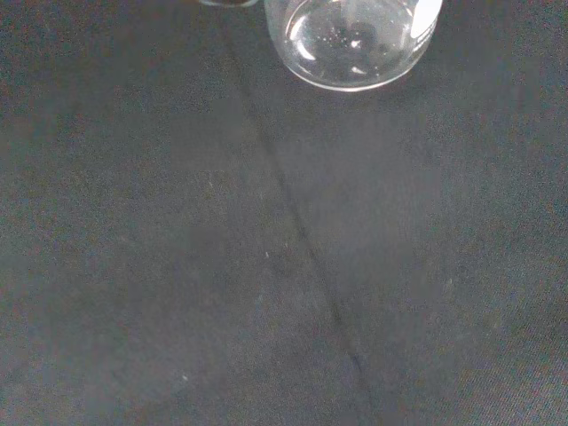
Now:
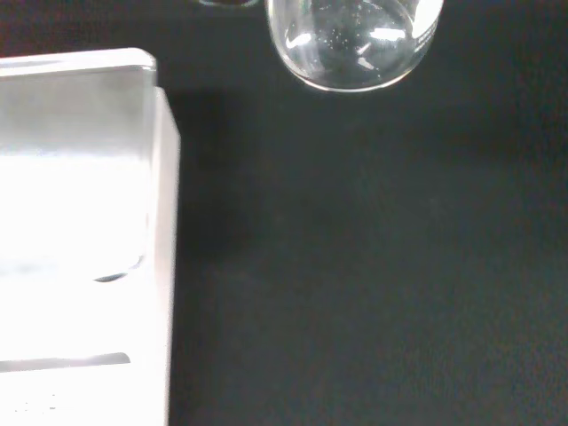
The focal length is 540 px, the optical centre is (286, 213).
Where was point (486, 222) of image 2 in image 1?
[102, 44]
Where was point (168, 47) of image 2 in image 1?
out of view
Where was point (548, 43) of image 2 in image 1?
out of view
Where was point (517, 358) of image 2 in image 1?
[137, 177]
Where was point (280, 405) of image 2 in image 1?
out of view
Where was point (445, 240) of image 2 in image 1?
[54, 77]
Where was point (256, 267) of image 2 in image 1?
out of view
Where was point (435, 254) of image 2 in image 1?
[41, 96]
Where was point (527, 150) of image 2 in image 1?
out of view
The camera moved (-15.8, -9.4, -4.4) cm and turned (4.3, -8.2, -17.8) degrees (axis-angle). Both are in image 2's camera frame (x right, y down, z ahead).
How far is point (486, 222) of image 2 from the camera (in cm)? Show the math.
Match in image 1: (102, 44)
Lens distortion: small
With the camera's turn undone = (102, 44) rotated by (-4.3, 8.2, 17.8) degrees = (237, 58)
Parallax in x = 237 - 486 = -249 px
Pixels from centre = 237 - 286 = -49 px
Depth = (focal length * move right - pixels from centre * move ahead) / parallax = (540 * (-15.8) - (-49) * (-4.4)) / (-249) = (-8532 - 215.6) / (-249) = -8747.6 / (-249) = 35.1 cm
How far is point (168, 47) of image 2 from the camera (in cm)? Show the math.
Match in image 1: out of view, so can't triangulate
Estimated depth ≈ 44.5 cm
